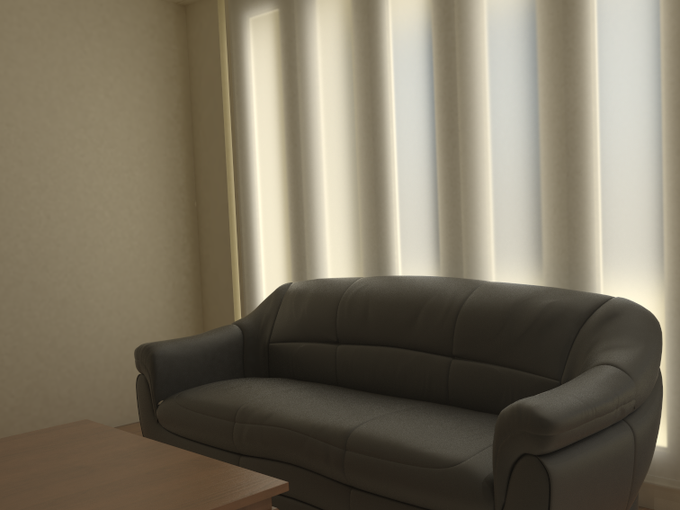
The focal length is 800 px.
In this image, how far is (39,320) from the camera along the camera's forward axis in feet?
14.9

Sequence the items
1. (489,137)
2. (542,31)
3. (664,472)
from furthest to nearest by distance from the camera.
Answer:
(489,137), (542,31), (664,472)

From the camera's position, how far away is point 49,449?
2677 mm

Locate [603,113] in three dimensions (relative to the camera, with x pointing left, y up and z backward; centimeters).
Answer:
(-104, 56, -313)

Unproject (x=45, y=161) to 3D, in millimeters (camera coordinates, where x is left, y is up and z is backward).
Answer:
(1649, 524, -4562)

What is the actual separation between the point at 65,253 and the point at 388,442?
268 centimetres

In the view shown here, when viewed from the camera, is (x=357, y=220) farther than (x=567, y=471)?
Yes

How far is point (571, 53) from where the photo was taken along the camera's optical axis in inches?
127

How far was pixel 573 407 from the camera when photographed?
232cm

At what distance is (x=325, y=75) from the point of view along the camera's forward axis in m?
4.26

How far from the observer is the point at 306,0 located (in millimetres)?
4332

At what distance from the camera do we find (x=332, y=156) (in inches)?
168

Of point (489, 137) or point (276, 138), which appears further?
point (276, 138)

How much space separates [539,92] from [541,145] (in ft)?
0.73

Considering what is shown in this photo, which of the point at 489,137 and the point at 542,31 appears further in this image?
the point at 489,137

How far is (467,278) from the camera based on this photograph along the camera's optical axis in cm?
367

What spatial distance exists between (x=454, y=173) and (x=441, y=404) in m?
1.09

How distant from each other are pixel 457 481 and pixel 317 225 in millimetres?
2178

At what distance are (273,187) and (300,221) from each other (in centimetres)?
30

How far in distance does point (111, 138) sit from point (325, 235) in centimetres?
149

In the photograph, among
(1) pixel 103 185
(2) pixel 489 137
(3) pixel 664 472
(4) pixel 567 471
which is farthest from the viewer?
(1) pixel 103 185

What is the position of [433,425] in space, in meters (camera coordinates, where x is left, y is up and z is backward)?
(-0.33, -0.60, -2.77)

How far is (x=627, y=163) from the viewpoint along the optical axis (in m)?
3.07
